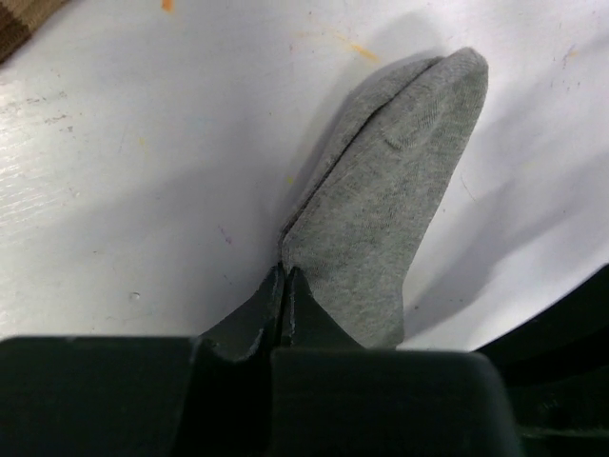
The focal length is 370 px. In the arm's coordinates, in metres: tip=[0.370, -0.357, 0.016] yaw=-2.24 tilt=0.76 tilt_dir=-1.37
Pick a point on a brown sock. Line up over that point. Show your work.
Brown sock: at (22, 16)
Going straight down, the gripper lands at: (282, 270)
Error right in the picture ≈ -0.071 m
Error up in the picture ≈ 0.084 m
Picture right, in the arm's axes = (cos(yaw), sin(yaw)) = (cos(-2.24), sin(-2.24)) = (-0.620, -0.784)
Picture up, in the arm's axes = (-sin(yaw), cos(yaw)) = (0.784, -0.620)
Move = error right × picture right + error up × picture up = -0.071 × (-0.620, -0.784) + 0.084 × (0.784, -0.620) = (0.110, 0.004) m
Goal = tip + move = (0.370, -0.357) + (0.110, 0.004) = (0.480, -0.353) m
Length of the move = √(0.110² + 0.004²) = 0.110 m
Lined up to begin with (within 0.02 m)? 0.110 ≥ 0.02, so no
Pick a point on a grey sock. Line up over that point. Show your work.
Grey sock: at (354, 233)
Going straight down, the gripper lands at: (282, 270)
Error right in the picture ≈ 0.030 m
Error up in the picture ≈ 0.014 m
Picture right, in the arm's axes = (cos(yaw), sin(yaw)) = (cos(-2.24), sin(-2.24)) = (-0.620, -0.784)
Picture up, in the arm's axes = (-sin(yaw), cos(yaw)) = (0.784, -0.620)
Move = error right × picture right + error up × picture up = 0.030 × (-0.620, -0.784) + 0.014 × (0.784, -0.620) = (-0.008, -0.032) m
Goal = tip + move = (0.370, -0.357) + (-0.008, -0.032) = (0.362, -0.389) m
Length of the move = √((-0.008)² + (-0.032)²) = 0.033 m
Lined up to begin with (within 0.02 m)? 0.033 ≥ 0.02, so no
